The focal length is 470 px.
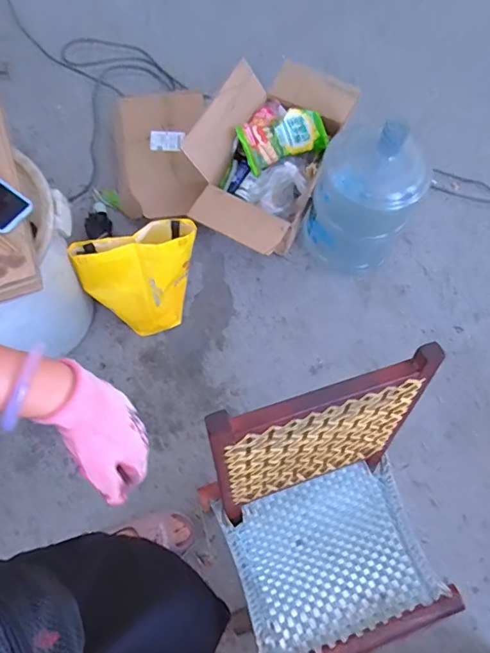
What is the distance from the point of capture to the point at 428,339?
4.382 feet

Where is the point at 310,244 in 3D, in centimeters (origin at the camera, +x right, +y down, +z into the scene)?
(19.7, -24.7, 141.1)

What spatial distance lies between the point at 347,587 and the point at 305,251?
2.998 ft

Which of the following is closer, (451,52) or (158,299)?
(158,299)

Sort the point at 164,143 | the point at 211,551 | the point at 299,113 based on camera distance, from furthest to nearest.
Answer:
the point at 164,143, the point at 299,113, the point at 211,551

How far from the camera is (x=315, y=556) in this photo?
0.80 m

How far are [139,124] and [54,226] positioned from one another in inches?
25.21

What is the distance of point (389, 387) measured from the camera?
58.4 centimetres

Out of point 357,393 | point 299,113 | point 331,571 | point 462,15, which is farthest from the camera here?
point 462,15

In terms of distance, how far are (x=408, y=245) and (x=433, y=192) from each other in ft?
0.70

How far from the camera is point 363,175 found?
44.72 inches

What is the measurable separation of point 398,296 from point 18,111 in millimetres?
1302

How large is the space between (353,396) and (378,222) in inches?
28.45

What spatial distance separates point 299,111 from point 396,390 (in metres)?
0.96

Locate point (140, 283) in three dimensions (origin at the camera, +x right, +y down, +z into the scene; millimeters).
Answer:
(-257, -106, 1154)

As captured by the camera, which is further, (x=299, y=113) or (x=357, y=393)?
(x=299, y=113)

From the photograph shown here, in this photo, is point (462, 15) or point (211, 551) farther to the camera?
point (462, 15)

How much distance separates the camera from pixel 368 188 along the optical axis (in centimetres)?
113.9

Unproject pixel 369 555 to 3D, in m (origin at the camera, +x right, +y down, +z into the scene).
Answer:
(0.212, 0.388, 0.799)

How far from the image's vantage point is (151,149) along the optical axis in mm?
1420

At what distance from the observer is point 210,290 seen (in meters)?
1.38

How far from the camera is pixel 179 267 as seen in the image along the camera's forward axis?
118.5 cm

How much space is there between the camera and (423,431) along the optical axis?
1.23 meters
